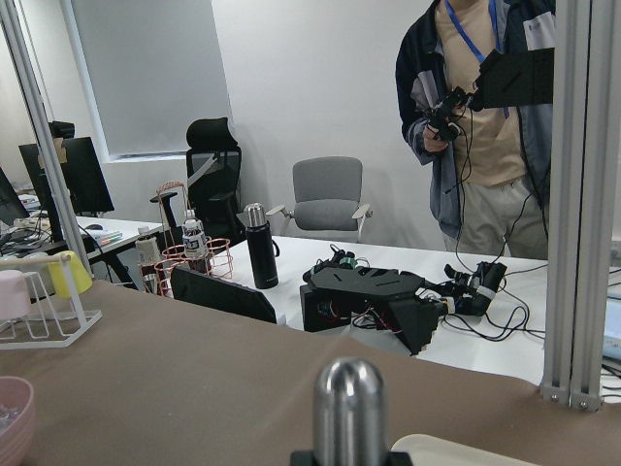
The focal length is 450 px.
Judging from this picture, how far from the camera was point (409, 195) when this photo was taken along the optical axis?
8.902 ft

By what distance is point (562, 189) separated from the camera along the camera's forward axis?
0.50m

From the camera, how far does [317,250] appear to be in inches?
60.43

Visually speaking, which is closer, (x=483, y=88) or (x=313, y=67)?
(x=483, y=88)

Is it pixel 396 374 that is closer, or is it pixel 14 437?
pixel 14 437

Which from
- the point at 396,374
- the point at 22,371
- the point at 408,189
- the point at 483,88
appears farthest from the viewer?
the point at 408,189

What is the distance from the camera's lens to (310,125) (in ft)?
9.59

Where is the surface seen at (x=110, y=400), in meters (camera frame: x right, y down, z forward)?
(-0.324, 0.272, 0.721)

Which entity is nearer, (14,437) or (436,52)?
(14,437)

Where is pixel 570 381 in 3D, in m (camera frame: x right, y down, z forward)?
(0.324, 0.188, 0.562)

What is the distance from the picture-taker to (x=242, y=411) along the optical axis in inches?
25.66

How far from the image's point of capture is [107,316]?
1023mm

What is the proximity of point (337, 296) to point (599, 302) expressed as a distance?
56.8cm

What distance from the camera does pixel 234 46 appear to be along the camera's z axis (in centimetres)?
304.0

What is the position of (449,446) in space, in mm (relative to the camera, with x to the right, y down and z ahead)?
(163, 254, 531)

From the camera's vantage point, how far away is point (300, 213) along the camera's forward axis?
2.72 meters

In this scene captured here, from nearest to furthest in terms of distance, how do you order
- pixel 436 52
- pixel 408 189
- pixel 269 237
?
pixel 269 237 < pixel 436 52 < pixel 408 189

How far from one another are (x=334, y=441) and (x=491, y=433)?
0.50 m

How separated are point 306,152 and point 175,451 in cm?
255.5

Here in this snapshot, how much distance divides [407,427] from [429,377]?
4.28 inches

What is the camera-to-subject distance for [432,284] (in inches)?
42.51

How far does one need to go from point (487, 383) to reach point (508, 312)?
0.42m

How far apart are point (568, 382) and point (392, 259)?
0.82 m
